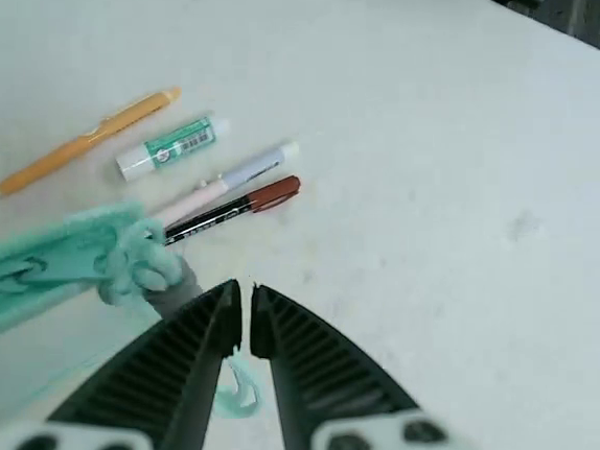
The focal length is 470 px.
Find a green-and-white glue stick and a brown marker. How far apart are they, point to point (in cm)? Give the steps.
Green-and-white glue stick: pixel (172, 145), depth ≈ 32.6 cm
Brown marker: pixel (233, 208), depth ≈ 32.8 cm
Gap in the image plane ≈ 6.0 cm
Depth gap = 32.8 − 32.6 = 0.2 cm
Total distance = √(gap in the image plane² + depth gap²) = √(6.0² + 0.2²) = 6.0 cm
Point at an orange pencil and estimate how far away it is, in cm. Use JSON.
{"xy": [88, 139], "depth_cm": 32.8}
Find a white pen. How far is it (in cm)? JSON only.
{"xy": [233, 175], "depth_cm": 33.7}
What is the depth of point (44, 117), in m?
0.332
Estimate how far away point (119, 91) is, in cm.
34.6
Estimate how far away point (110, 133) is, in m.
0.333
